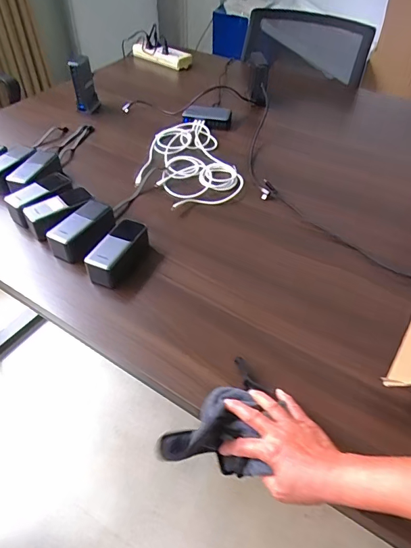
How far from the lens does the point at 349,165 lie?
1.025 metres

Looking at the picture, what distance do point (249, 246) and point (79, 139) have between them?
605 millimetres

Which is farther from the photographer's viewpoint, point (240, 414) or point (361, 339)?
point (361, 339)

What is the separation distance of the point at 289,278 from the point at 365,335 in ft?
0.522

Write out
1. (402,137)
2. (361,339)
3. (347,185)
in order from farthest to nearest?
1. (402,137)
2. (347,185)
3. (361,339)

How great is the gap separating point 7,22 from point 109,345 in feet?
6.823

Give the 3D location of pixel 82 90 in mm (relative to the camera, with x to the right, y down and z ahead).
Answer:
(-353, -525, 1143)

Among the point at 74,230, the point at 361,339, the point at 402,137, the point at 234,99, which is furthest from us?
the point at 234,99

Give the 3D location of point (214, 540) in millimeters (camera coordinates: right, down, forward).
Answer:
(24, 713, 1071)

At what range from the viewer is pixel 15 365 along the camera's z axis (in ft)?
4.833

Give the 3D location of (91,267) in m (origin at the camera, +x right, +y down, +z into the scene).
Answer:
(-0.193, -0.011, 0.676)

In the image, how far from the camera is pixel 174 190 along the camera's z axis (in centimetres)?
91.0

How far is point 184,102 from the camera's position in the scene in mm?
1211

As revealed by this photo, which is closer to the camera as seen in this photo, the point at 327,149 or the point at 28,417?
the point at 327,149

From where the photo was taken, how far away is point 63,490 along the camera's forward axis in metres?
1.179

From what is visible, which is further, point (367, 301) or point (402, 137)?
point (402, 137)

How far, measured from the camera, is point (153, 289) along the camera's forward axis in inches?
27.25

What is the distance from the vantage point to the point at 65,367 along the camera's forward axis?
1468mm

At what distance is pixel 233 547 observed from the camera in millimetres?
1063

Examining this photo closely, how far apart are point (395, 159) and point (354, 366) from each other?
2.038ft

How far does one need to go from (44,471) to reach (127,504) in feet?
1.030

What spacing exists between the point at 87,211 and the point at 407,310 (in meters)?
0.597

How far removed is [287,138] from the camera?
1147 mm
